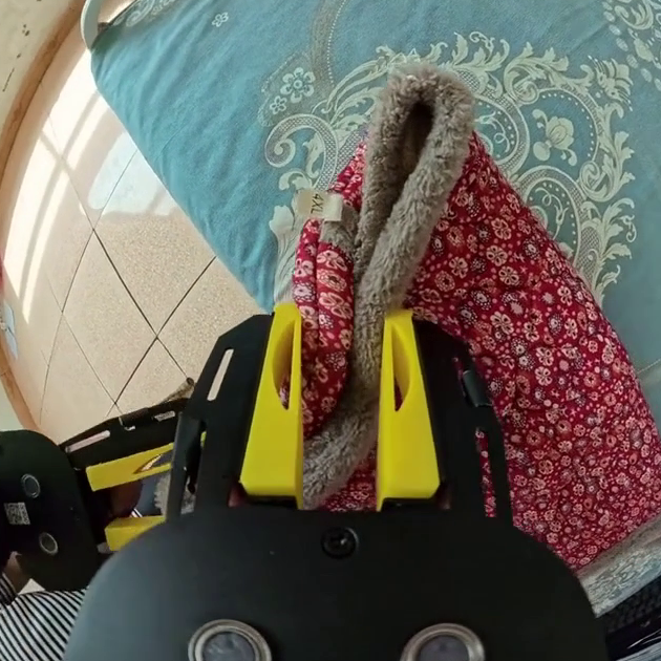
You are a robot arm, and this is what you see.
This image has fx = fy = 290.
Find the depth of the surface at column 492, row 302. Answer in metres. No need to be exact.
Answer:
0.17 metres
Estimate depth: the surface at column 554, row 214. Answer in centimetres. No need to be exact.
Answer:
20 centimetres
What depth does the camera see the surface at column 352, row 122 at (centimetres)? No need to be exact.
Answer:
22 centimetres
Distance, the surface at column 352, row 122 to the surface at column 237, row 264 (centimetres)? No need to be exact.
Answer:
17 centimetres
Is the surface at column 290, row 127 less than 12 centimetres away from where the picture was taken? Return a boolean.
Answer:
false
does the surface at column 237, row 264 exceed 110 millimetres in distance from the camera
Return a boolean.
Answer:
true
